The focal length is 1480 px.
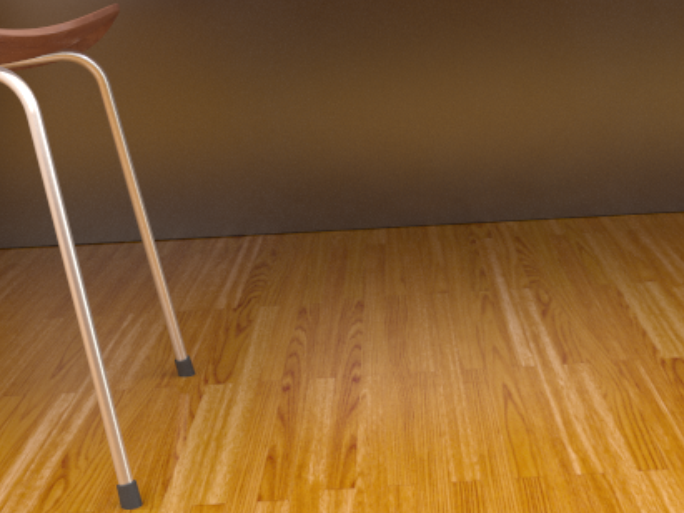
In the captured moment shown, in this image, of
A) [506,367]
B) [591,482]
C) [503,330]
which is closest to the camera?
[591,482]

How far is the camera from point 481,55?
7.27 ft

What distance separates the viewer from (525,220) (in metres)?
2.27

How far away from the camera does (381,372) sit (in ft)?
5.10

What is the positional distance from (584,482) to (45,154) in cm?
51

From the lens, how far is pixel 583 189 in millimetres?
2256

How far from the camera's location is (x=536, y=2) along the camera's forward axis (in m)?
2.20

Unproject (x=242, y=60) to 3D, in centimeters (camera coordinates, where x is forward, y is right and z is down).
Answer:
(223, -15, -29)

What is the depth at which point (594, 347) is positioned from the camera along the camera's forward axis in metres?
1.59

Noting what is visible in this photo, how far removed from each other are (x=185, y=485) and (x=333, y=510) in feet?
0.49

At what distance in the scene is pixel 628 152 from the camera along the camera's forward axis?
7.35ft

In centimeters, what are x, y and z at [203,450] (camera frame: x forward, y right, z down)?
(136, -12, 18)

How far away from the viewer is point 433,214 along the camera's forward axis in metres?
2.27

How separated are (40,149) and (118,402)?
0.39 metres

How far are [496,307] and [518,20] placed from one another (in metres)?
0.60

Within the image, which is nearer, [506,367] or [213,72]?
[506,367]

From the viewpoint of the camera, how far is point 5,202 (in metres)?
2.28

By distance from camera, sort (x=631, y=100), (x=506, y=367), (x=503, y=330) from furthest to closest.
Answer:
(x=631, y=100) → (x=503, y=330) → (x=506, y=367)

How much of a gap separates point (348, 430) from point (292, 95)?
948 millimetres

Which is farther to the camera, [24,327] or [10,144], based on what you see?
[10,144]

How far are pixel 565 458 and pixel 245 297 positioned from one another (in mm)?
721

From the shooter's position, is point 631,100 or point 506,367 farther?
point 631,100

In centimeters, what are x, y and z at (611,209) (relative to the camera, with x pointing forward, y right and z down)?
(226, 42, -7)
